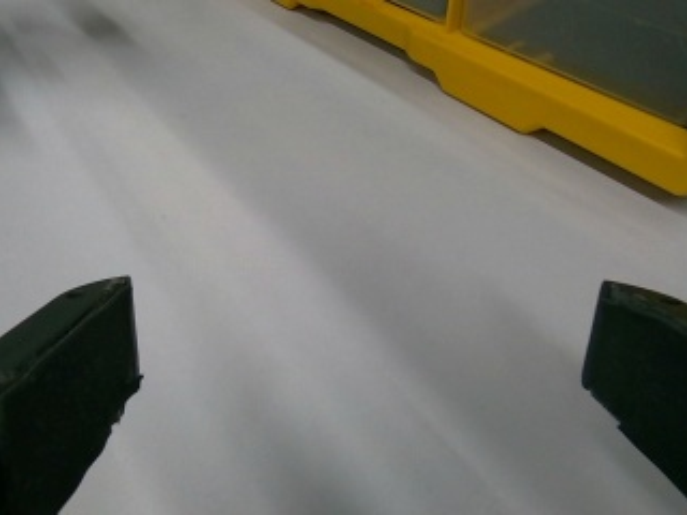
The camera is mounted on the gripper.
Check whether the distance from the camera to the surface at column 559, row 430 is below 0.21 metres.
yes
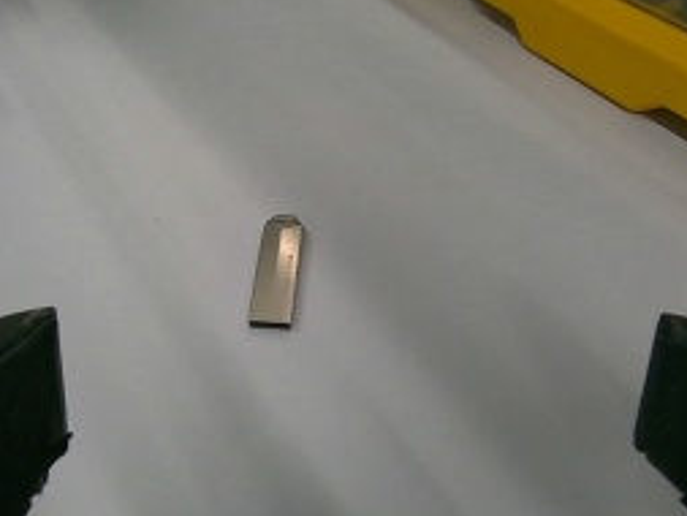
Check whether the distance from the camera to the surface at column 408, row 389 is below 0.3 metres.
yes
